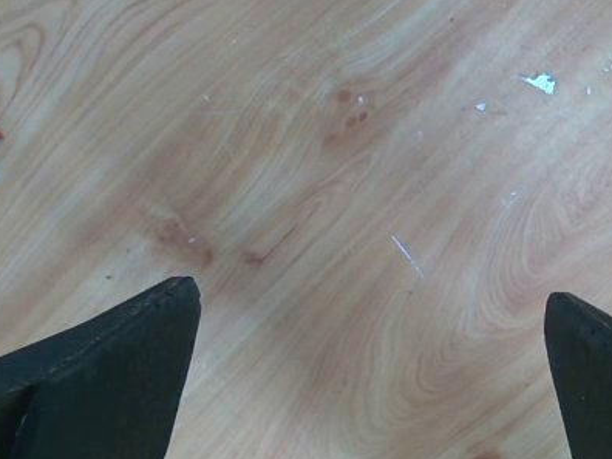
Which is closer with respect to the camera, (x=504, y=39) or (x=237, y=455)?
(x=504, y=39)

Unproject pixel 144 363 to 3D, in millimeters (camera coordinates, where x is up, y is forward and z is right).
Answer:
(-26, 122, -31)

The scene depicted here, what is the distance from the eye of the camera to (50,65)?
25.4 centimetres

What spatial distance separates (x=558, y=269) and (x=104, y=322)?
0.676ft

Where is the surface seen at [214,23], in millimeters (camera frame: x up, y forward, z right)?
(84, 250, -37)

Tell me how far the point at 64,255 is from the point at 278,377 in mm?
105

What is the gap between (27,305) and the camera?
26.8 centimetres

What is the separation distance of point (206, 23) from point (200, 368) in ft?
0.478

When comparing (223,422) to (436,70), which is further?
(223,422)

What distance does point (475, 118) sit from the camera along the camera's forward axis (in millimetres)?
251

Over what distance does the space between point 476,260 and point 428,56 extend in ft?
0.295

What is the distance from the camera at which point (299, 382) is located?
0.269 meters

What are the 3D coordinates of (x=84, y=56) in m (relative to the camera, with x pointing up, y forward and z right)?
(0.070, 0.253, -0.089)

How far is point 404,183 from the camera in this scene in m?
0.256

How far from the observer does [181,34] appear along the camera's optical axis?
0.251m

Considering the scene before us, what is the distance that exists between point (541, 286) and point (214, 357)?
14.8cm

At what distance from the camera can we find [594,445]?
110 millimetres

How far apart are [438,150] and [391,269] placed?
5.5 cm

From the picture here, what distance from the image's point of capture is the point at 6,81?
0.838ft

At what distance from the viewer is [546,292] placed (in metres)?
0.260
